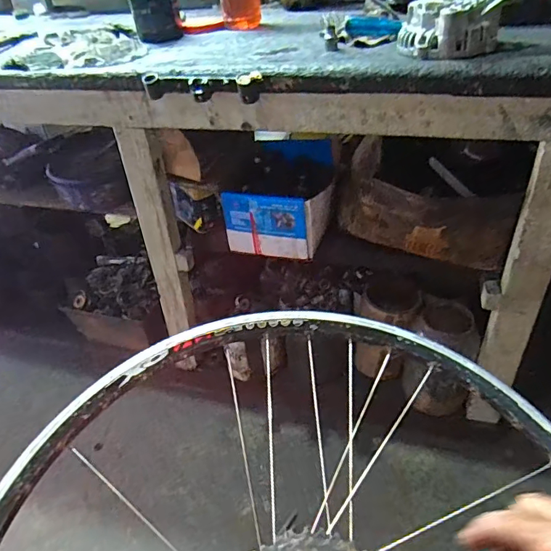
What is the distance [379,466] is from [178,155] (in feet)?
2.666

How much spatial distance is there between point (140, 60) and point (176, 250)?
37.9 cm

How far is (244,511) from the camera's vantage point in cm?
102.5

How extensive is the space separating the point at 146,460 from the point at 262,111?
831 mm

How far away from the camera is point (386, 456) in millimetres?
1089

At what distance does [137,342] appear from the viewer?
1.224 m

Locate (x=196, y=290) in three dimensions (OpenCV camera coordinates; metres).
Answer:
(-0.219, 0.042, 1.296)

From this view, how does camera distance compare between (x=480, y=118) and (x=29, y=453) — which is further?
(x=480, y=118)

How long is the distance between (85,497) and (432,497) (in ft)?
2.549

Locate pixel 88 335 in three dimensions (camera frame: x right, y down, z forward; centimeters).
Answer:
(-50.8, 16.3, 127.0)

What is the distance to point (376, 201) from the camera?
2.799 feet

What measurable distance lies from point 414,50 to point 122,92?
50.0 centimetres

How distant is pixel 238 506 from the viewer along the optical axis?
1.027 meters

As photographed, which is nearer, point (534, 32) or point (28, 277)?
point (534, 32)

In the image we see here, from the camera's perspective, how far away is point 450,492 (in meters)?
1.044

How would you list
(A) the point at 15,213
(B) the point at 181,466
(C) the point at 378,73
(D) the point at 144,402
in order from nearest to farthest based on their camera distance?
1. (C) the point at 378,73
2. (B) the point at 181,466
3. (D) the point at 144,402
4. (A) the point at 15,213

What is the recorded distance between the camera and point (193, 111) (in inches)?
31.86

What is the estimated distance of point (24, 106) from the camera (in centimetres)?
92.7

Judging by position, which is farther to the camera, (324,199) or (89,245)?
(89,245)

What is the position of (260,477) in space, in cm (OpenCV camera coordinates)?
(-3.6, 47.7, 110.4)

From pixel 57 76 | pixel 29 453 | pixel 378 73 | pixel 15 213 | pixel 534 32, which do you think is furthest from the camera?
pixel 15 213

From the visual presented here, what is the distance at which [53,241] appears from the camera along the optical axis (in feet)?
4.677

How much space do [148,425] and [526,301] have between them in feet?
3.037
